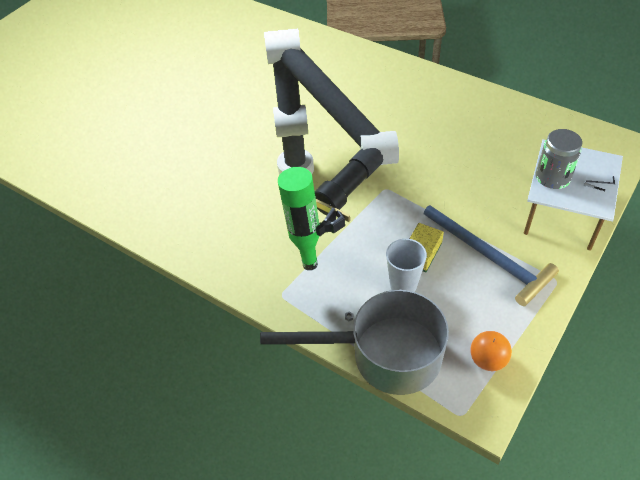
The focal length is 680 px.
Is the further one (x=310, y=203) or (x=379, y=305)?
(x=379, y=305)

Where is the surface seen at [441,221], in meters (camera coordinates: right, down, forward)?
(0.262, -0.040, 1.457)

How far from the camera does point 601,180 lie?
1.373 metres

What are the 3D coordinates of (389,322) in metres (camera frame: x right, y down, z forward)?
(0.136, 0.162, 1.326)

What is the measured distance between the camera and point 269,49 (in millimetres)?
1382

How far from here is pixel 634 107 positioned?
111.88 inches

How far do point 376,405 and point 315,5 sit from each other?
7.130ft

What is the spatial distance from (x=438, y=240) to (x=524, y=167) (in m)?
0.333

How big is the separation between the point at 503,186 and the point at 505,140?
0.501 ft

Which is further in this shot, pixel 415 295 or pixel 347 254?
pixel 347 254

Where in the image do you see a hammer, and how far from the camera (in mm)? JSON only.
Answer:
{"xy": [498, 258], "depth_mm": 1386}

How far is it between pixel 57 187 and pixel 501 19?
2.435 meters

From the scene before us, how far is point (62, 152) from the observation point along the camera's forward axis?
1676 mm

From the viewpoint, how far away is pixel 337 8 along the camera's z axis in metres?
2.589

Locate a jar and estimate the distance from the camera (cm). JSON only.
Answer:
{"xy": [559, 158], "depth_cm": 129.4}

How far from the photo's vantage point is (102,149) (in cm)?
167.6

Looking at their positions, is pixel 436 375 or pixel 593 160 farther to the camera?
pixel 593 160

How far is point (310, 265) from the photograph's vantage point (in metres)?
1.304

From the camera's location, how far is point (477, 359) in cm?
122.5
